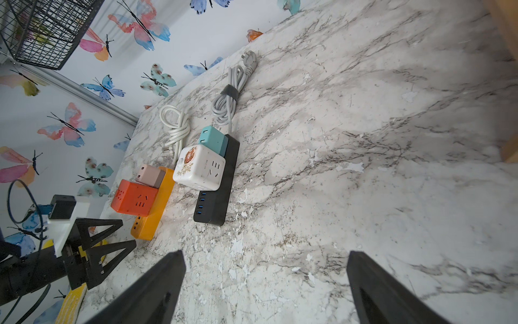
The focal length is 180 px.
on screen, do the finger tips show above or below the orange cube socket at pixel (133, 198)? Below
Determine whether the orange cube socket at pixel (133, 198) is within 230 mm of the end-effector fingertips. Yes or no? No
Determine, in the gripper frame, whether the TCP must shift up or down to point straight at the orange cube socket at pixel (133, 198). Down
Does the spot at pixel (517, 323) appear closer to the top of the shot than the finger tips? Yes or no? No
